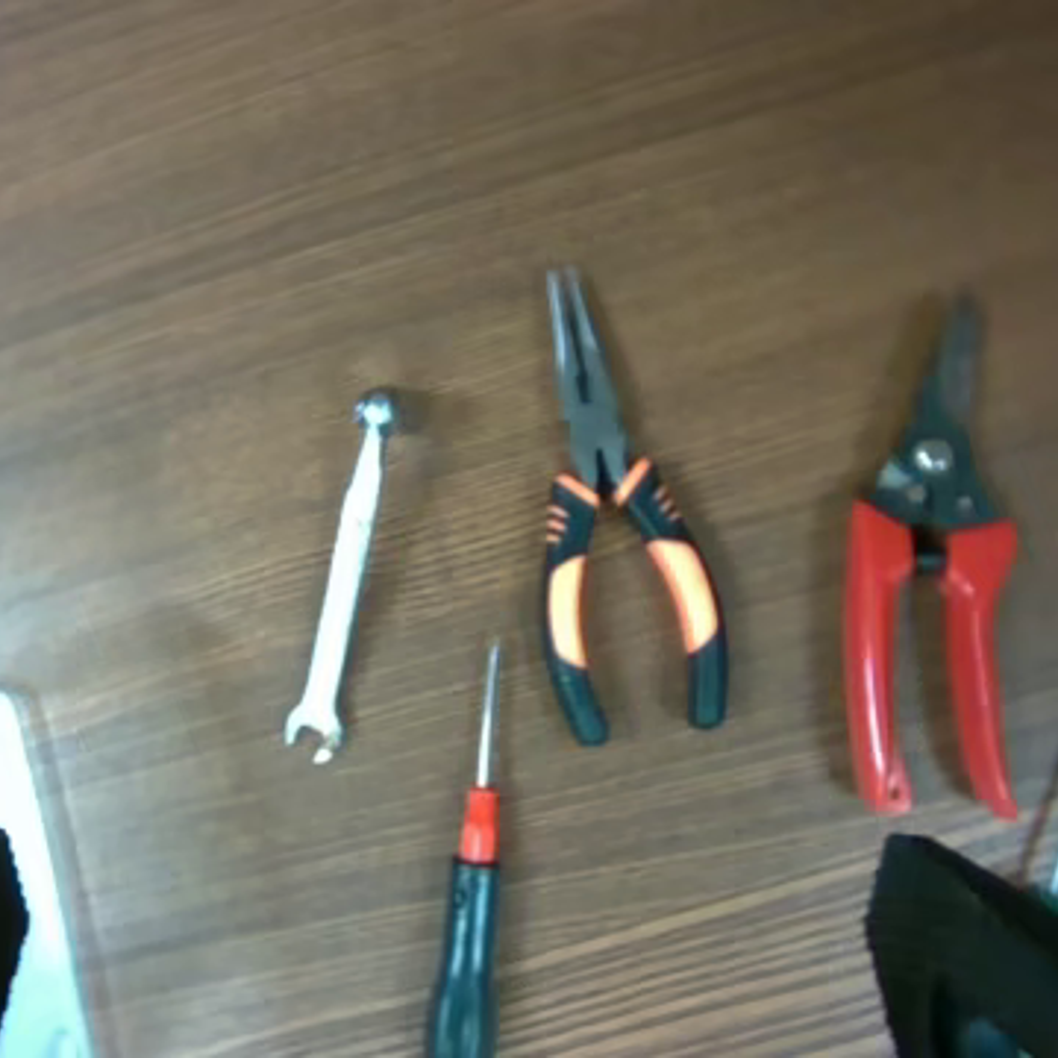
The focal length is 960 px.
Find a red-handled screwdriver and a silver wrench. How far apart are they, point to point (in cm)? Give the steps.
Red-handled screwdriver: pixel (462, 1018), depth ≈ 30.1 cm
Silver wrench: pixel (312, 715), depth ≈ 33.0 cm
Offset across the image ≈ 10.4 cm
Depth offset = 33.0 - 30.1 = 2.9 cm
Total distance = sqrt(offset across the image^2 + depth offset^2) = sqrt(10.4^2 + 2.9^2) = 10.8 cm
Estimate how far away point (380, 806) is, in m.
0.330
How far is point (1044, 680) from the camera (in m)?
0.311
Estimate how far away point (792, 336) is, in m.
0.339
